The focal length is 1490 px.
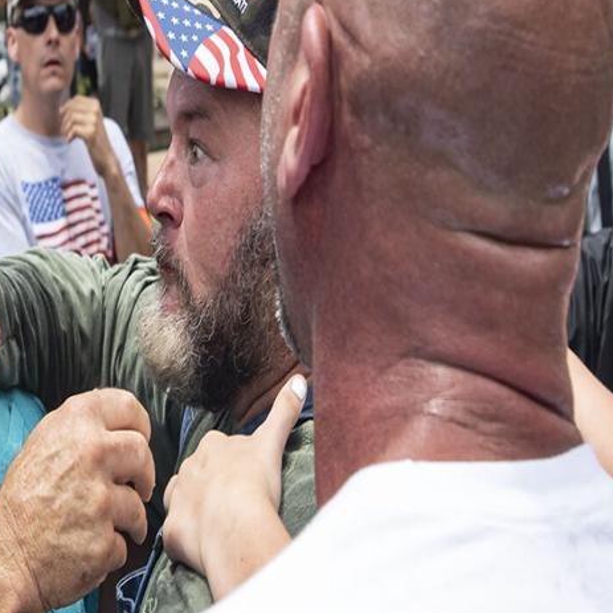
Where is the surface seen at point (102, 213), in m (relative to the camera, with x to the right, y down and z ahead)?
(-0.76, -0.34, 5.60)

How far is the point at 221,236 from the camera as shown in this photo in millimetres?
2430

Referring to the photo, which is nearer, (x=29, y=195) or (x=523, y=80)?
(x=523, y=80)

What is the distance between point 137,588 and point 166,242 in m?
0.59

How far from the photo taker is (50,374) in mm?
2651

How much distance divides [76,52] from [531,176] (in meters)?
5.38

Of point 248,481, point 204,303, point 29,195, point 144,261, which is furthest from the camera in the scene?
point 29,195

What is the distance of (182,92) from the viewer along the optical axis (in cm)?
249

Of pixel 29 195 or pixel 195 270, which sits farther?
pixel 29 195

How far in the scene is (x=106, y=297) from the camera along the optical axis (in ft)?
9.10

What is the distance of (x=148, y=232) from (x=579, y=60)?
14.5 ft

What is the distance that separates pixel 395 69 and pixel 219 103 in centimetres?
133

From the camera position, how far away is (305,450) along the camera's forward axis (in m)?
2.08

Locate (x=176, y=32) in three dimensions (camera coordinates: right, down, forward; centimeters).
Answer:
(-21, -44, 243)

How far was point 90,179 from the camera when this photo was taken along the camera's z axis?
18.5 feet

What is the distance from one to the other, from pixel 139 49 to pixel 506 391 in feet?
28.7

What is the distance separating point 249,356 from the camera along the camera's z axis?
2372mm

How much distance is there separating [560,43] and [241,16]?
4.42ft

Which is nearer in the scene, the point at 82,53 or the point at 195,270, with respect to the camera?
the point at 195,270

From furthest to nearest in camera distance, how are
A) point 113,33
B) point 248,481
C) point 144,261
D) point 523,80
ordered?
point 113,33 → point 144,261 → point 248,481 → point 523,80

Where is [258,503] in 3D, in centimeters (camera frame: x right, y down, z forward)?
(-6, 25, 189)

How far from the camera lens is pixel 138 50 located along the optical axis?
9.66 metres

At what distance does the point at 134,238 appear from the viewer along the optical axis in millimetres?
5477
